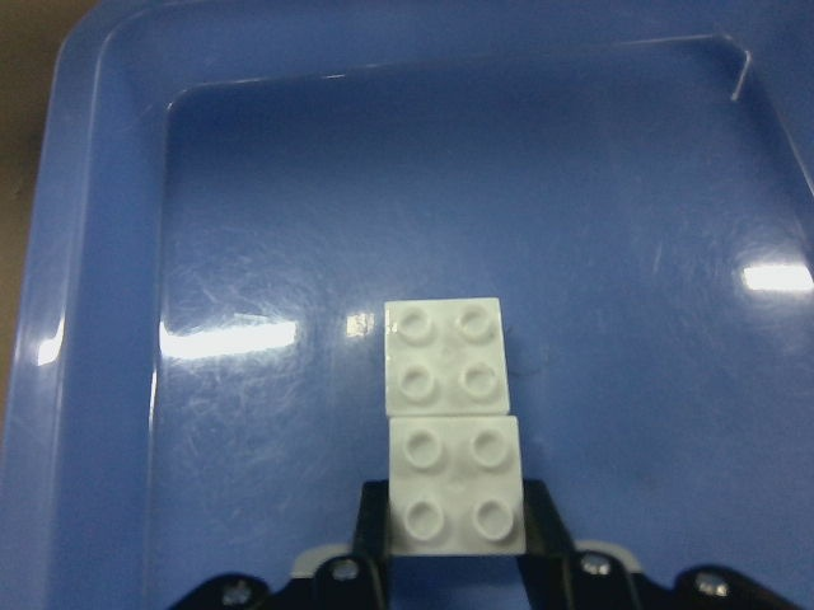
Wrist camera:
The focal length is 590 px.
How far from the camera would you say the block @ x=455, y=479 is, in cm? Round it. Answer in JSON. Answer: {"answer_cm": 14}
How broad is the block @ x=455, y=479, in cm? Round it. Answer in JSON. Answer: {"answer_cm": 3}
